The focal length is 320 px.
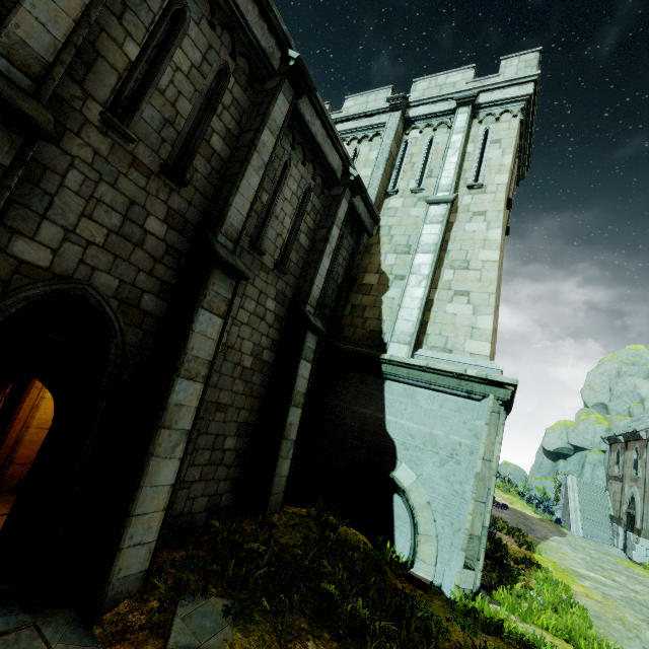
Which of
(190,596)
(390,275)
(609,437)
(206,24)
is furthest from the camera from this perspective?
(609,437)

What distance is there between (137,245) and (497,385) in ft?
26.1

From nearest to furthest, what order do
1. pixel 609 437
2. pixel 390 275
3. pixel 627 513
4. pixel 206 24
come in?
pixel 206 24 < pixel 390 275 < pixel 627 513 < pixel 609 437

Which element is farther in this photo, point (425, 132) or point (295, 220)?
point (425, 132)

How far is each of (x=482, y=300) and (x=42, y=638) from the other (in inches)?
406

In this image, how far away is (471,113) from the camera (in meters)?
11.5

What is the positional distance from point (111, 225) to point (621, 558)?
29277 mm

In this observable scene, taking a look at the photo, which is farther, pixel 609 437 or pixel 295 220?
pixel 609 437

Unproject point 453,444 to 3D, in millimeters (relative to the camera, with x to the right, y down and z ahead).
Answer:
(3161, 2938, 7934)

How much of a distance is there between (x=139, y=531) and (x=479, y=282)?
9.50 meters

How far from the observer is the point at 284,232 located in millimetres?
8070

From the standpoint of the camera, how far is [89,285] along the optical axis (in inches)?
177

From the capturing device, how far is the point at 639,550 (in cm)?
1820

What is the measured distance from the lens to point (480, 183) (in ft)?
34.8

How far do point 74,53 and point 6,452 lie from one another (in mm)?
6801

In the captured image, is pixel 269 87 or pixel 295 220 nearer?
pixel 269 87

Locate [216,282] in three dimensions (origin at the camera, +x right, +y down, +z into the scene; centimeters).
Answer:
(-185, -72, 555)

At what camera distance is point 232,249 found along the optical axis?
6160 mm

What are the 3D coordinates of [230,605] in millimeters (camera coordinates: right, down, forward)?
(-1319, 3957, 4562)

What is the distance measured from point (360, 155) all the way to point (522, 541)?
18.8 meters

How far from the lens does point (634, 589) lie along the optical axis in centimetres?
1309

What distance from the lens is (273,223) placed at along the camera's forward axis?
7.68m

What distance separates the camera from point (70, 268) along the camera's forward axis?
4309 millimetres
